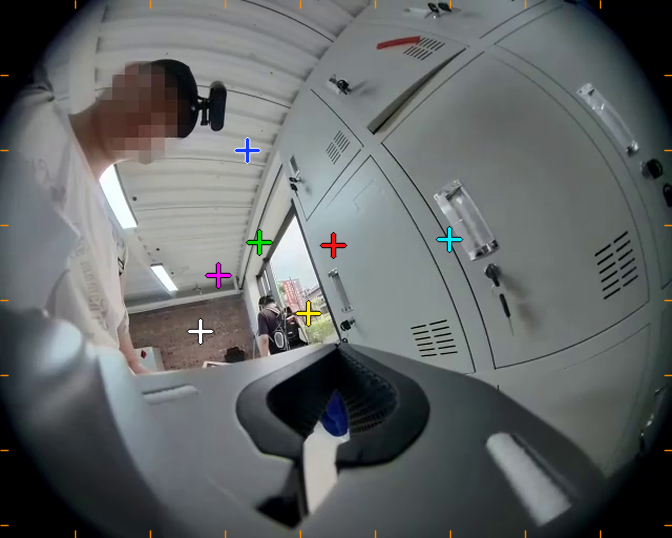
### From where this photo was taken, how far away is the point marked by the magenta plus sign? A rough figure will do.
12 feet, roughly.

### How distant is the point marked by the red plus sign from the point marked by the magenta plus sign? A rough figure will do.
Estimated: 14 feet.

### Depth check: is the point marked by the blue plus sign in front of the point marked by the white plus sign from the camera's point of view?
Yes

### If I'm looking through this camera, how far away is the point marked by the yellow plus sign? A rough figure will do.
Close to 7 feet.

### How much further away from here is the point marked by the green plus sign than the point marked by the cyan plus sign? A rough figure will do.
by 8 feet

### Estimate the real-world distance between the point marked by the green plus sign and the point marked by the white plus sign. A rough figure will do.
I get 11 feet.

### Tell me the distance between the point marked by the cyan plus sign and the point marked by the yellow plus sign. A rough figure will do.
That's roughly 7 feet.

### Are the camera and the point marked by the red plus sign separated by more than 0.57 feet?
Yes

